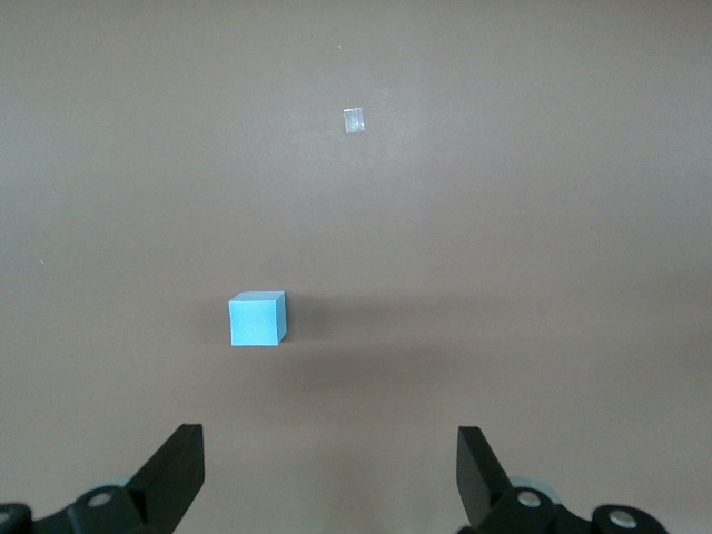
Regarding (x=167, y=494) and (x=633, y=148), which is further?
(x=633, y=148)

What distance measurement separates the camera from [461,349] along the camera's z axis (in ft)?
2.016

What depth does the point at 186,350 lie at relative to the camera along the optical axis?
24.31 inches

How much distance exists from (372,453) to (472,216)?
37.6cm

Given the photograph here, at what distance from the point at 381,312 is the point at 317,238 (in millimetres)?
135

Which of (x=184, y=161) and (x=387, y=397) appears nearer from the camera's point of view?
(x=184, y=161)

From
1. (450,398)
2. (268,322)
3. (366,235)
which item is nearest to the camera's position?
(268,322)

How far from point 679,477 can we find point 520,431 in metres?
0.257

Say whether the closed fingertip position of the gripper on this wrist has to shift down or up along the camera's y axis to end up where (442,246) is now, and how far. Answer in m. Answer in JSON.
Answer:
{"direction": "up", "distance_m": 0.097}

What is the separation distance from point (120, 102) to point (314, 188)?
27.6cm

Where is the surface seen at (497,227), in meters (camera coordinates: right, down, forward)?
(0.188, -0.060, 0.585)

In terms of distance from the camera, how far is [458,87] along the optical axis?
55.5 cm

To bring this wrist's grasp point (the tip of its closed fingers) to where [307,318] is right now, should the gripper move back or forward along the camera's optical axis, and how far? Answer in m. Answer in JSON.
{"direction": "forward", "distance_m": 0.444}

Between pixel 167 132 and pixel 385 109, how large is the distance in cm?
28.9

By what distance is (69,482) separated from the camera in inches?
25.73

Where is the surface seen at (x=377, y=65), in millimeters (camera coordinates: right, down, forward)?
(23, -265, 551)

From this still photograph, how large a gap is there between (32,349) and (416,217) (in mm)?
581

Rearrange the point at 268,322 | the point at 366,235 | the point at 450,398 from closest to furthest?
1. the point at 268,322
2. the point at 366,235
3. the point at 450,398

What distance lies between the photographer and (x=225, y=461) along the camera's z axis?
647 mm

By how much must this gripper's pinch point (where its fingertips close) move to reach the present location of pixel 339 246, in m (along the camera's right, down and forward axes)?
(-0.016, -0.097, 0.427)

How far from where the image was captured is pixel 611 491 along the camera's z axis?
65.1cm

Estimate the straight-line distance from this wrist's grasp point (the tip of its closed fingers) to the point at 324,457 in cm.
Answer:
52.9

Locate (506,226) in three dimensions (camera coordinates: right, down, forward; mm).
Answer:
(200, -62, 585)

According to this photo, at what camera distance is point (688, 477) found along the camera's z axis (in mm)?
647

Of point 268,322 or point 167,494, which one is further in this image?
point 268,322

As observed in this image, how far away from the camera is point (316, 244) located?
591 millimetres

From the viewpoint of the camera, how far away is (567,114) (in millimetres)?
560
